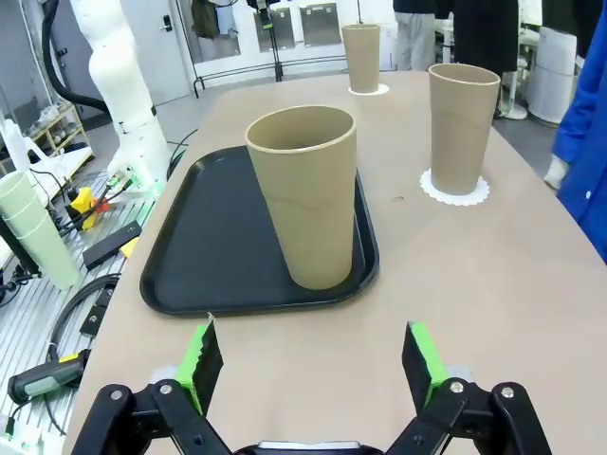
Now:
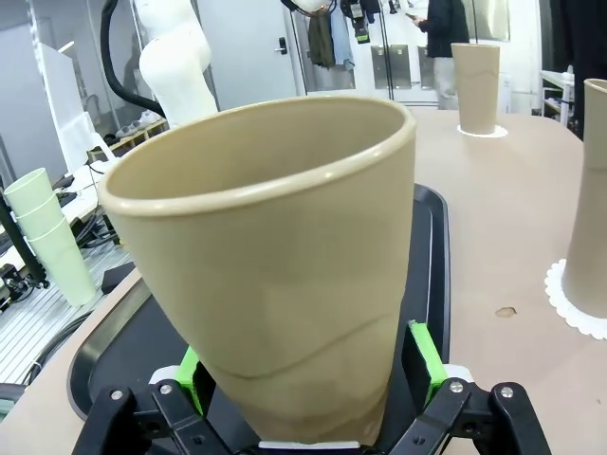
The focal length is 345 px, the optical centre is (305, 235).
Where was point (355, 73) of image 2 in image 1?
[239, 40]
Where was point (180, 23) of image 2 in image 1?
[116, 28]
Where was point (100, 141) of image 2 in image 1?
[31, 144]
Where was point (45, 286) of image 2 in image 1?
[39, 276]
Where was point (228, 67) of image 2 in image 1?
hidden
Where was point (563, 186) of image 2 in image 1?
[432, 123]
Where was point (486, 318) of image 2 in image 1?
[387, 204]
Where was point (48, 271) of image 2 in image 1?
[39, 262]
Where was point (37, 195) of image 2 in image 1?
[23, 197]
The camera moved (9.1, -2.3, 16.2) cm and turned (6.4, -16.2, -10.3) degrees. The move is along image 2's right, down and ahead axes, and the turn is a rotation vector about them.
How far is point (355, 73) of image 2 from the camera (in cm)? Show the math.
Same point in image 1: (239, 40)
Lens distortion: too large to triangulate
Estimated depth ≈ 349.7 cm
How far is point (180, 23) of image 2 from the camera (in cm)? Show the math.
Same point in image 1: (116, 28)
Lens distortion: too large to triangulate
Estimated depth ≈ 54.5 cm
